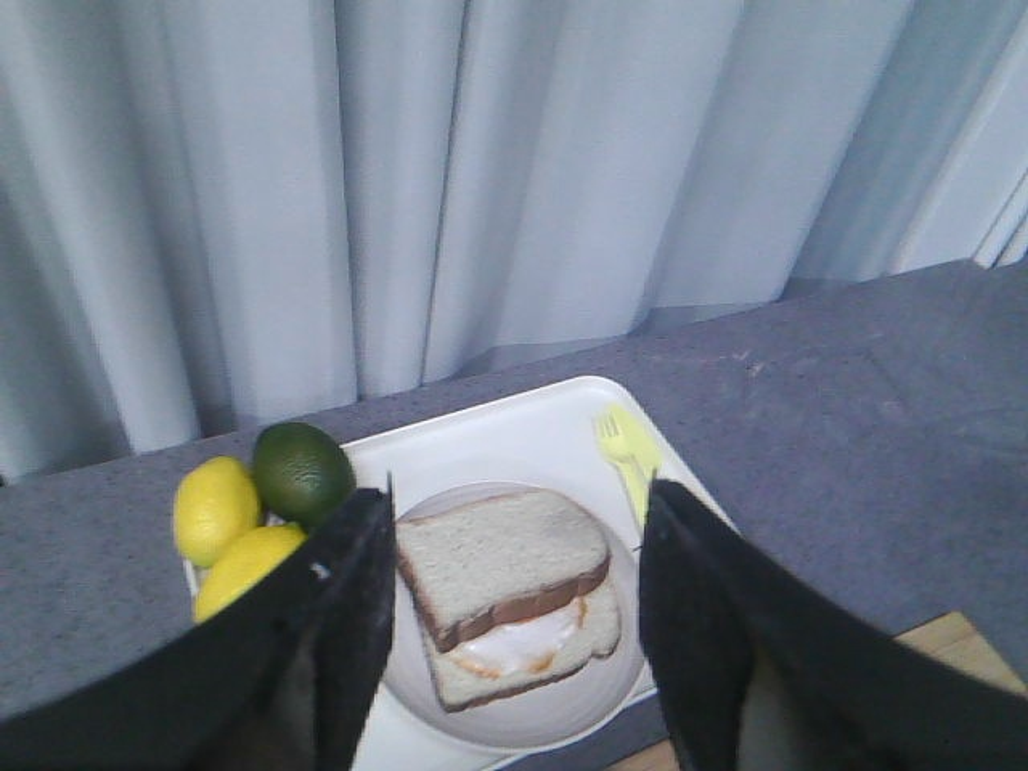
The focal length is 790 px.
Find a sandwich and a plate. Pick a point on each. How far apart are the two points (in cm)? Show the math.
Sandwich: pixel (505, 571), depth ≈ 50.3 cm
Plate: pixel (551, 715), depth ≈ 49.4 cm
Difference in the image plane ≈ 9.2 cm
Depth difference = 50.3 - 49.4 = 0.9 cm
Distance = sqrt(difference in the image plane^2 + depth difference^2) = sqrt(9.2^2 + 0.9^2) = 9.2 cm
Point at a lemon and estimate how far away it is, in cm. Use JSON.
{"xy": [216, 498], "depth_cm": 52.1}
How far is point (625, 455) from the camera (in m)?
0.650
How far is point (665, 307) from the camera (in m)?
0.781
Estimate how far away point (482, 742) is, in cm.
47.6
